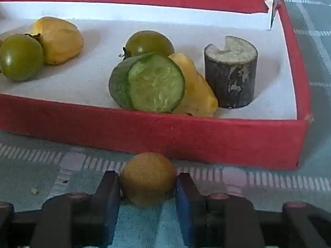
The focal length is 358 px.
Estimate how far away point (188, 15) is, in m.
0.336
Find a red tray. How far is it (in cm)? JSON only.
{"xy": [86, 126], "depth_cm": 18.7}
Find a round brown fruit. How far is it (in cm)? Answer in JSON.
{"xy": [148, 178], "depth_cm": 13.8}
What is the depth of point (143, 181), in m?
0.138
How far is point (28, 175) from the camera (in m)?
0.186
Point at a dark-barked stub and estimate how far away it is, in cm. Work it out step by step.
Pixel: (232, 73)
Edges: (204, 69), (255, 74)
Apparent span = sqrt((255 - 204)^2 + (74 - 69)^2) = 51 px
Real span: about 3.3 cm
Depth = focal length * real span / apparent span = 358 * 3.3 / 51 = 23.2 cm
